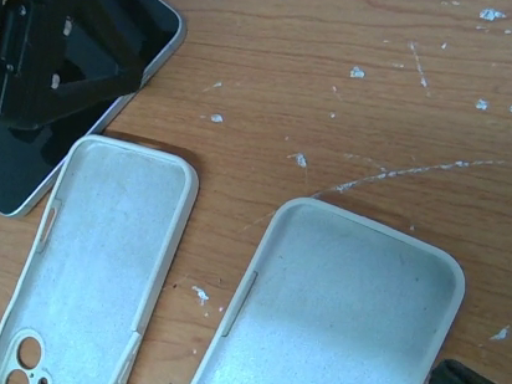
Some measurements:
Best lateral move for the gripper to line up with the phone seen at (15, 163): left.
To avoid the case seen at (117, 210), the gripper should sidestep right.
